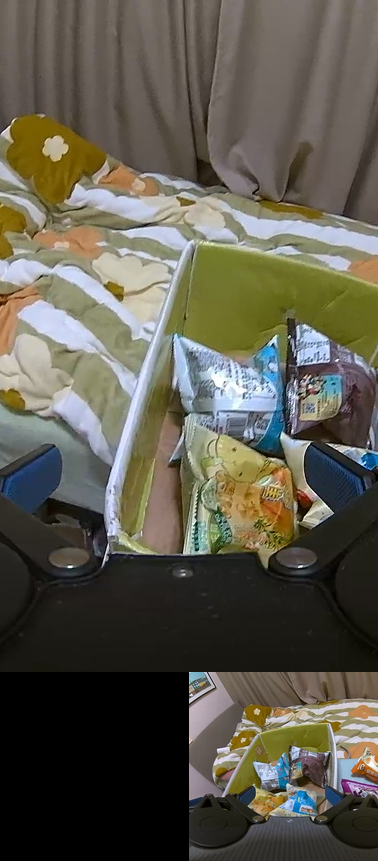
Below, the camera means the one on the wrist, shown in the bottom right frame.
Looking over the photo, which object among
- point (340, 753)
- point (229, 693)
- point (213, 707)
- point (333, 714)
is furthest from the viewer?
point (229, 693)

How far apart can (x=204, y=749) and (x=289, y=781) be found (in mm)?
1080

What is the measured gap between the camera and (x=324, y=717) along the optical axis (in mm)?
839

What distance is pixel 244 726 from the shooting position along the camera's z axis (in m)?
1.149

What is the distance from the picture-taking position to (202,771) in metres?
0.917

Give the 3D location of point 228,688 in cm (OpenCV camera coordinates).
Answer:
(-86.5, -115.1, 115.9)

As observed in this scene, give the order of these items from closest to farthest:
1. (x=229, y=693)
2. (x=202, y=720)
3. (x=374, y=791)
(x=374, y=791), (x=202, y=720), (x=229, y=693)

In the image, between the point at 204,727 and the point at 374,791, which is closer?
the point at 374,791

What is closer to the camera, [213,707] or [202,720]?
[202,720]

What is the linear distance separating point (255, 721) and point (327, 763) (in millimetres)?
1035

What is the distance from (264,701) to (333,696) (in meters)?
0.931

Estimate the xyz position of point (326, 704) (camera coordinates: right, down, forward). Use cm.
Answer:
(43.7, -64.0, 92.5)

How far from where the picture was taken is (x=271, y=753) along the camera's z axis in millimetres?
416

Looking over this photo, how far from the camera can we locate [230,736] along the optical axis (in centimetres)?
119.8

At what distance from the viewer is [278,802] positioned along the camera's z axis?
261 millimetres

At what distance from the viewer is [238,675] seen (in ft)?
3.211

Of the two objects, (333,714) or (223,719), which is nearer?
(333,714)

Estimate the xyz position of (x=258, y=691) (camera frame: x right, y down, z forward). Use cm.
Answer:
(-35.6, -101.5, 119.6)

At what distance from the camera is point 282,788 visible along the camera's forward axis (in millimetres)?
311

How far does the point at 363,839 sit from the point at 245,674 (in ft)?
5.439

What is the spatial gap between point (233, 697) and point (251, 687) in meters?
0.358

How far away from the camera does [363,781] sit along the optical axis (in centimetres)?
24.6

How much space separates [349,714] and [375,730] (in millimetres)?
289
